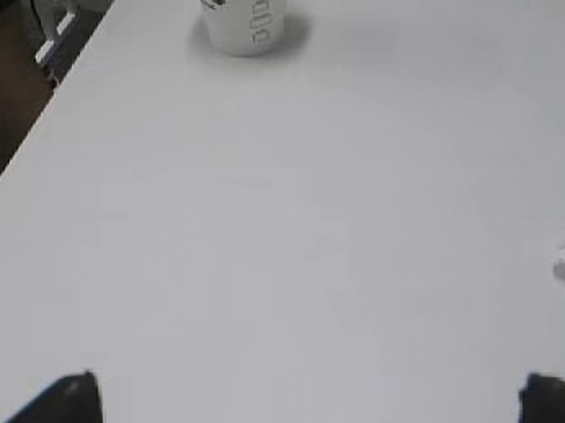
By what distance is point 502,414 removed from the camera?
395mm

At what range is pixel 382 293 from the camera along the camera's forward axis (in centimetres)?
45.1

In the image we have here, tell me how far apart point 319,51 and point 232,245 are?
21.0 centimetres

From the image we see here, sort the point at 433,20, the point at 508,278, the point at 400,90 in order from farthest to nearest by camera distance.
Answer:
1. the point at 433,20
2. the point at 400,90
3. the point at 508,278

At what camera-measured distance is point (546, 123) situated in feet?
1.810

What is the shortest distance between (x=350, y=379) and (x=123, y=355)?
0.120 meters

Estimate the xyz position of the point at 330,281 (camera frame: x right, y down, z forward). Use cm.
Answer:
(2.8, 4.0, 45.7)

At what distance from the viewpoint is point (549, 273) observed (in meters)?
0.458

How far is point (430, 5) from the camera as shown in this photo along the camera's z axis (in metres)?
0.659

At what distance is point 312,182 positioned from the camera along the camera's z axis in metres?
0.516

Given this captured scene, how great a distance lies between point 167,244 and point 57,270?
0.064 m

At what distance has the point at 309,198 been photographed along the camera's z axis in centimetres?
50.6

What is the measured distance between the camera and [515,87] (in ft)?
1.904

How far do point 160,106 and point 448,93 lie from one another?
0.207 meters

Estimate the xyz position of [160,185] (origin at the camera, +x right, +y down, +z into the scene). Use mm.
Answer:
(-78, -17, 517)

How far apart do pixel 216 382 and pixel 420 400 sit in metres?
0.104

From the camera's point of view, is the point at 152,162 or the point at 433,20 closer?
the point at 152,162

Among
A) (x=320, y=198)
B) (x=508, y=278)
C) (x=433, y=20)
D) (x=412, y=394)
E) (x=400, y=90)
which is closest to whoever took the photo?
(x=412, y=394)

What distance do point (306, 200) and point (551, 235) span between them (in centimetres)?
15.0

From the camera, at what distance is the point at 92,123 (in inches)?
22.15

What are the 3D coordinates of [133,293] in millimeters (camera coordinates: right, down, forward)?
(-85, 46, 455)

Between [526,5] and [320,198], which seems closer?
[320,198]

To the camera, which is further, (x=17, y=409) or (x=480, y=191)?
(x=480, y=191)
